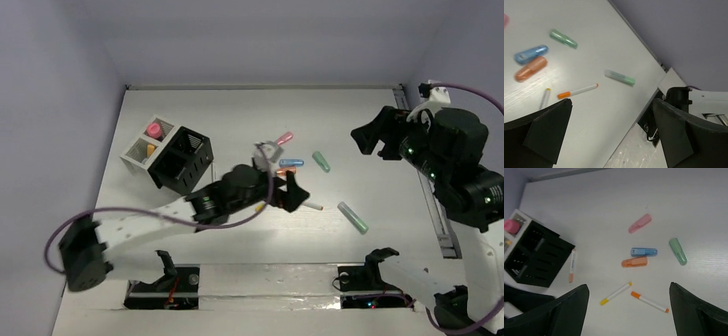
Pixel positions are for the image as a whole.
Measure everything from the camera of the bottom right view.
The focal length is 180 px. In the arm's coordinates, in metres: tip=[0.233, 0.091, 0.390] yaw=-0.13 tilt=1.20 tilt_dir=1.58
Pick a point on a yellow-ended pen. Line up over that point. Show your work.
Yellow-ended pen: at (616, 293)
Going straight down, the gripper lands at: (680, 309)
Error right in the image ≈ -0.194 m
Error up in the image ≈ 0.053 m
Image right, in the arm's axes = (cos(yaw), sin(yaw)) = (cos(-0.13), sin(-0.13)) = (0.992, -0.130)
Image up, in the arm's axes = (-sin(yaw), cos(yaw)) = (0.130, 0.992)
Move = error right * image right + error up * image up = -0.194 * (0.992, -0.130) + 0.053 * (0.130, 0.992) = (-0.186, 0.078) m
Goal = tip + move = (0.233, 0.091) + (-0.186, 0.078) = (0.047, 0.169) m
Length of the move = sqrt((-0.186)^2 + 0.078^2) = 0.202 m
Lined up to begin with (within 0.02 m)? 0.202 >= 0.02, so no
